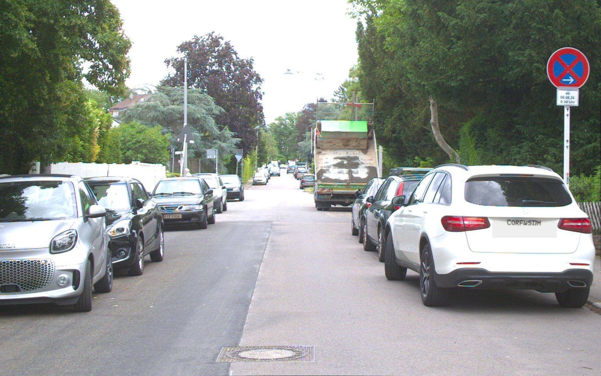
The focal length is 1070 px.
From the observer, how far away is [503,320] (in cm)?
1148

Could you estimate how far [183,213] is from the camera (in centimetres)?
2813

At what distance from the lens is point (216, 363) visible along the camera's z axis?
852cm

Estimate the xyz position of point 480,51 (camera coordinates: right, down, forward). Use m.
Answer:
(4.33, -3.15, 25.61)

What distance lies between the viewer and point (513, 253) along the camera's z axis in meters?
11.5

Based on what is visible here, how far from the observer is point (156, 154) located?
5501 cm

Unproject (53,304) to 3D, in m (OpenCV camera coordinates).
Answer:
(-2.65, 1.29, 11.62)

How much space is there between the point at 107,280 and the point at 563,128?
52.6ft

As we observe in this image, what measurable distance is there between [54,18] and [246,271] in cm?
591

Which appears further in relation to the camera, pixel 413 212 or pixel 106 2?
pixel 106 2

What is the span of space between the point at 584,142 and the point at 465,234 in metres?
14.4

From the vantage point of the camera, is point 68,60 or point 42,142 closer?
point 68,60

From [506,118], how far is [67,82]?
42.5 ft

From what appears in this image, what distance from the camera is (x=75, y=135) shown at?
25103 mm

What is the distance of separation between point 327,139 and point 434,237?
103ft

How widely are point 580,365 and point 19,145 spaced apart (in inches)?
712

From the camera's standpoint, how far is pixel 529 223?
11555 millimetres

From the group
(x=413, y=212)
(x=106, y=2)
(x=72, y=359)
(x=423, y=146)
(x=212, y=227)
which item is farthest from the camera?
(x=423, y=146)

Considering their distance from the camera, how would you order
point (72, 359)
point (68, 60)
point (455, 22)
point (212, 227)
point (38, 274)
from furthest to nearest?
1. point (212, 227)
2. point (455, 22)
3. point (68, 60)
4. point (38, 274)
5. point (72, 359)

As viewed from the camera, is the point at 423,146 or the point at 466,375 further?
the point at 423,146

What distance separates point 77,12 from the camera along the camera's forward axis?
18958 mm

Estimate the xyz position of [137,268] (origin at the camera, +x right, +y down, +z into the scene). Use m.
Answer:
(-2.37, 1.24, 15.82)

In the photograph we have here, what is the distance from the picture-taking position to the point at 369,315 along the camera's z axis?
11697 millimetres
